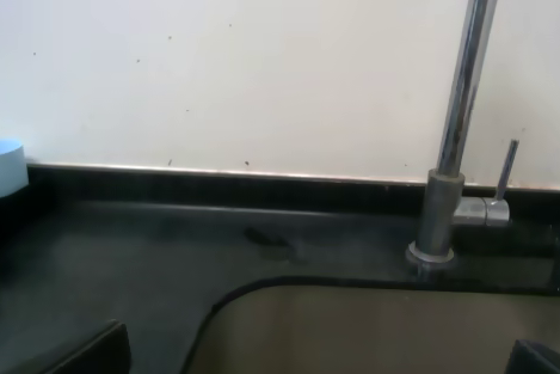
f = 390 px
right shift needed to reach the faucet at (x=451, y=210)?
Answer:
Yep
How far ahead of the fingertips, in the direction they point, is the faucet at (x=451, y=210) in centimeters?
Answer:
The faucet at (x=451, y=210) is 28.9 centimetres ahead.
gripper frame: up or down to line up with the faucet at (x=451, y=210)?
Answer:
Move the gripper down.
